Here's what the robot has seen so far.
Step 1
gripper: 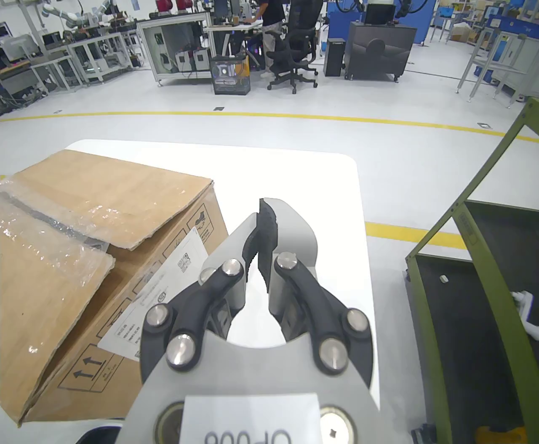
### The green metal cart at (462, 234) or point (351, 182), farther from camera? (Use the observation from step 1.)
green metal cart at (462, 234)

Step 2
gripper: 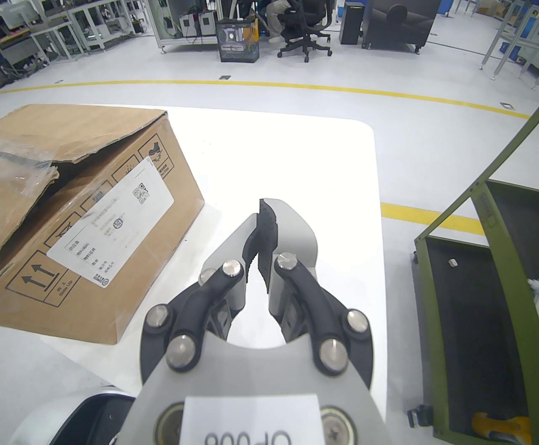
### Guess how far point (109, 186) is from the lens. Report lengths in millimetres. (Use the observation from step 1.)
229

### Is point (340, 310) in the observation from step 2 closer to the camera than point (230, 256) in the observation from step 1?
yes

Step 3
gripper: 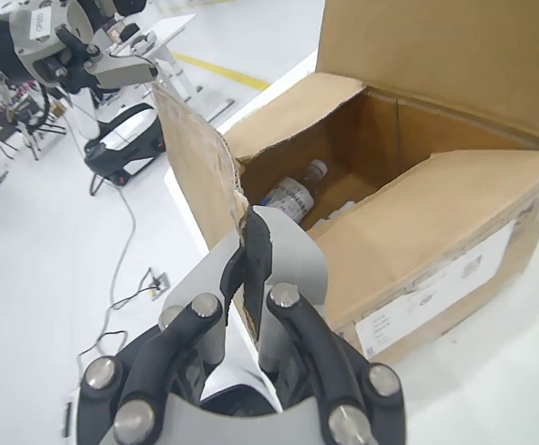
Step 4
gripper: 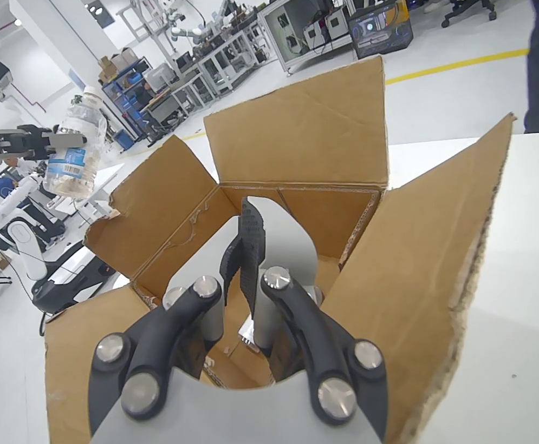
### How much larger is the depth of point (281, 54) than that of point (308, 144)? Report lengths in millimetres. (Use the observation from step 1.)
743

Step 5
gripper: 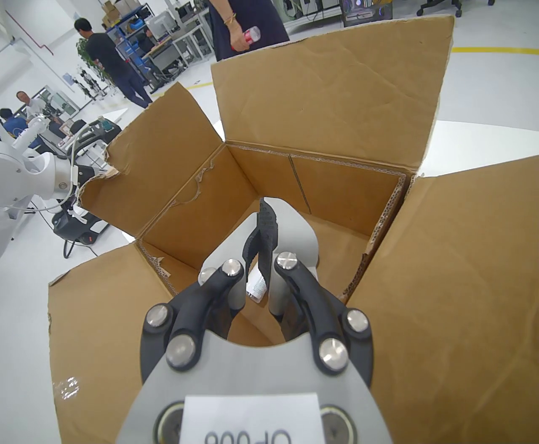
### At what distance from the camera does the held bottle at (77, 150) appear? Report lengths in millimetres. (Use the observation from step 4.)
356

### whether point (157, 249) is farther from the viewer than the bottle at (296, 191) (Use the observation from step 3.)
yes

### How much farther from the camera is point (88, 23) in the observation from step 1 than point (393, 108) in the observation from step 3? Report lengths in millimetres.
3049

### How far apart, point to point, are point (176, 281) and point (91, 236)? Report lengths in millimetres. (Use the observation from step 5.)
2178

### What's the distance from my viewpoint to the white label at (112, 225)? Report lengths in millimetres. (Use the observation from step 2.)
197

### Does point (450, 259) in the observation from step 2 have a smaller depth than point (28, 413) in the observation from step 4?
yes

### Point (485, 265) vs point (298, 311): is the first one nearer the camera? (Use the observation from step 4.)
no

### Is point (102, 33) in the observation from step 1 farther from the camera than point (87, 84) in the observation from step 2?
yes

